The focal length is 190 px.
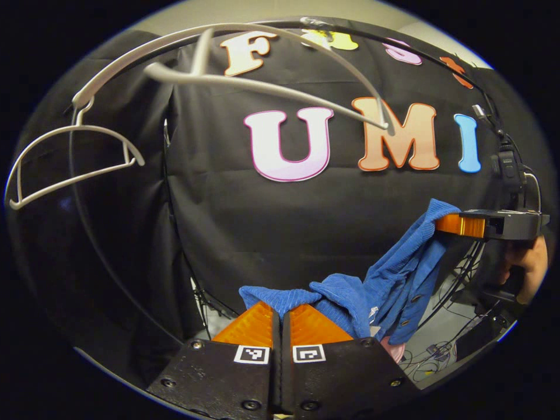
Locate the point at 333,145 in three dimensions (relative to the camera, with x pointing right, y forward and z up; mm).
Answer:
(174, 554, 238)

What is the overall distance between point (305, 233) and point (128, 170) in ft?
2.16

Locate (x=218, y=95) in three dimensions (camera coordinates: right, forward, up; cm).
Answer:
(-23.2, 55.3, 49.0)

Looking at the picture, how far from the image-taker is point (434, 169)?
47.7 cm

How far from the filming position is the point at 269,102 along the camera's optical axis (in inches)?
21.64

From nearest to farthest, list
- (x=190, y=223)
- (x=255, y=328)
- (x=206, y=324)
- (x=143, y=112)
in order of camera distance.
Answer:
(x=255, y=328), (x=143, y=112), (x=190, y=223), (x=206, y=324)

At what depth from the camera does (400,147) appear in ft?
1.57

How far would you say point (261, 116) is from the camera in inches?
22.24

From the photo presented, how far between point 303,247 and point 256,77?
73.5cm

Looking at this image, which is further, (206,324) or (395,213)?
(206,324)

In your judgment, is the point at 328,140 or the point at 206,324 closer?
the point at 328,140

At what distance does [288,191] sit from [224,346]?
565 millimetres

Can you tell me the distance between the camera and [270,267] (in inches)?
27.01

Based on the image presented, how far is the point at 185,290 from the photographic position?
723 mm

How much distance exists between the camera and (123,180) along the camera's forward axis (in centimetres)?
43.7

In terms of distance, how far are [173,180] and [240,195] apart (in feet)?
0.92

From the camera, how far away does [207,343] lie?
0.194ft
